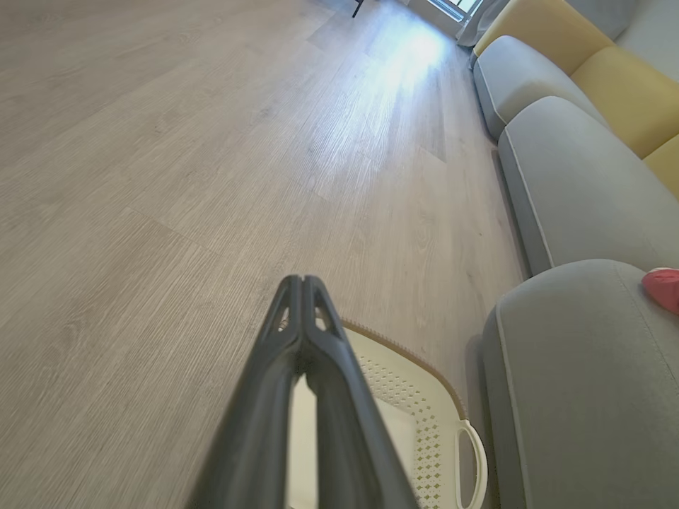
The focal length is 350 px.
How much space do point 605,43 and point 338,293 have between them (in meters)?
2.871

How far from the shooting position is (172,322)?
0.512 metres

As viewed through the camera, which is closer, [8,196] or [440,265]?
[8,196]

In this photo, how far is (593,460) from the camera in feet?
1.527

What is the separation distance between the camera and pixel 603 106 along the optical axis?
203.1 centimetres

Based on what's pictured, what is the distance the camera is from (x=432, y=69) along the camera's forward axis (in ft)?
7.082

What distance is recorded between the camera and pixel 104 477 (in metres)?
0.373

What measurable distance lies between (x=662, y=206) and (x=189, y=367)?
4.348 feet

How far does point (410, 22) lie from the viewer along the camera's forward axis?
2748 millimetres

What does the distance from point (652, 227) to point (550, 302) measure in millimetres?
485

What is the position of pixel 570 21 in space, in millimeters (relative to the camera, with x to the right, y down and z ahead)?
(1549, -1565, 2319)

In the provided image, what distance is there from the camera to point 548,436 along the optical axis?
52.9 cm

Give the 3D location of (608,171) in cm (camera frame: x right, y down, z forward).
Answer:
(80.1, -24.9, 106.7)

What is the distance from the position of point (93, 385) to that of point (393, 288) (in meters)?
0.595

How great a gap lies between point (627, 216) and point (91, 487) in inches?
47.54

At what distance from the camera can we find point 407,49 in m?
2.193

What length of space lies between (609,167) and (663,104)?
1.044 metres

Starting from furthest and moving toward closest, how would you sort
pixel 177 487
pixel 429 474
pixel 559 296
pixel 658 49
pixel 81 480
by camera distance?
pixel 658 49
pixel 559 296
pixel 429 474
pixel 177 487
pixel 81 480

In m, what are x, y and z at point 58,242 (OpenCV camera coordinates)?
(-0.432, -0.018, 0.489)

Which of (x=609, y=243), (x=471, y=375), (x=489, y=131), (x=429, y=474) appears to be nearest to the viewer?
(x=429, y=474)

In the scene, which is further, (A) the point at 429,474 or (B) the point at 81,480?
(A) the point at 429,474

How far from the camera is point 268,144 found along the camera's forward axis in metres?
0.896
